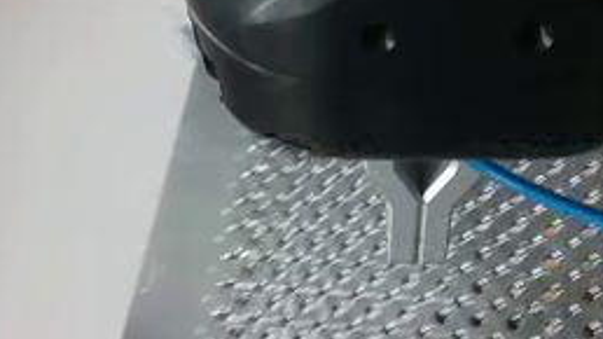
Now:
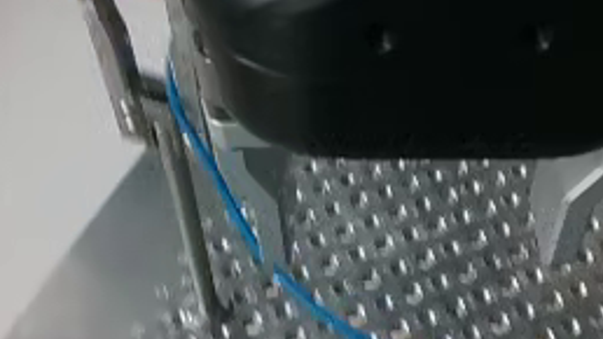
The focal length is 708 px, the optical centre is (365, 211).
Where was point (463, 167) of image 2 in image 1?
[379, 277]
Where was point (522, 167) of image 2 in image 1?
[429, 263]
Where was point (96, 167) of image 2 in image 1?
out of view
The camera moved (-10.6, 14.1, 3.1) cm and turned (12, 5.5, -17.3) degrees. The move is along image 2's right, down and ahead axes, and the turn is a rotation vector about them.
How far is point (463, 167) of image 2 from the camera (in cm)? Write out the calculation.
Same point in image 1: (379, 277)
Lens distortion: small
Corrected for the turn = (379, 277) rotated by (-12, -5.5, 17.3) degrees = (267, 421)
Parallax in y = 421 - 167 = 254 px
Pixels from centre = 421 - 211 = 210 px
Depth = (focal length × move down - pixels from centre × move ahead) / parallax = (708 × 14.1 - 210 × 3.1) / 254 = (9982.8 - 651) / 254 = 9331.8 / 254 = 36.7 cm
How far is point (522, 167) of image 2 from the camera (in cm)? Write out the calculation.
Same point in image 1: (429, 263)
Lens distortion: small
Corrected for the turn = (429, 263) rotated by (-12, -5.5, 17.3) degrees = (321, 421)
Parallax in y = 421 - 167 = 254 px
Pixels from centre = 421 - 211 = 210 px
Depth = (focal length × move down - pixels from centre × move ahead) / parallax = (708 × 14.1 - 210 × 3.1) / 254 = (9982.8 - 651) / 254 = 9331.8 / 254 = 36.7 cm
